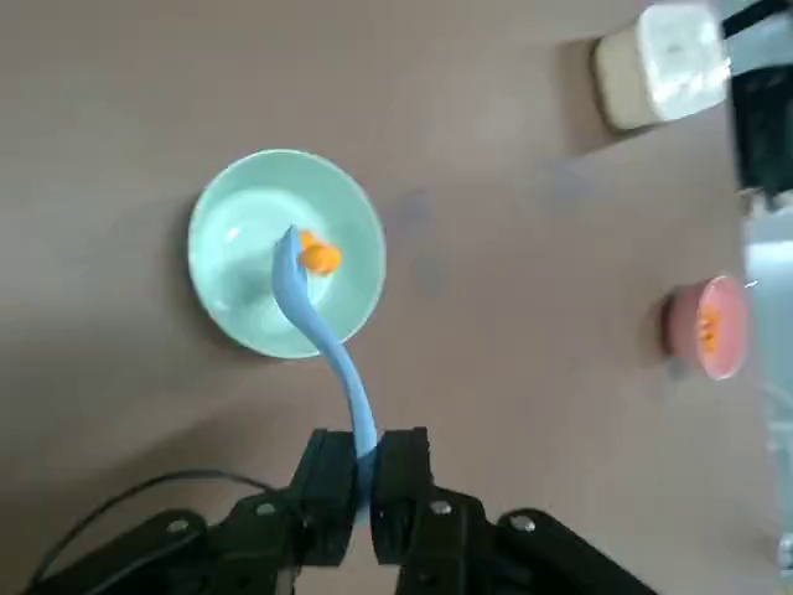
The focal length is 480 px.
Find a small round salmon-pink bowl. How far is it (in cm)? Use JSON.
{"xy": [695, 315], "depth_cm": 58.6}
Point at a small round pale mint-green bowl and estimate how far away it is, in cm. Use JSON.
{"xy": [270, 191], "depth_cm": 30.5}
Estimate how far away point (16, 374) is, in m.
0.236
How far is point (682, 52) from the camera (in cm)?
53.1
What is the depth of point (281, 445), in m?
0.318
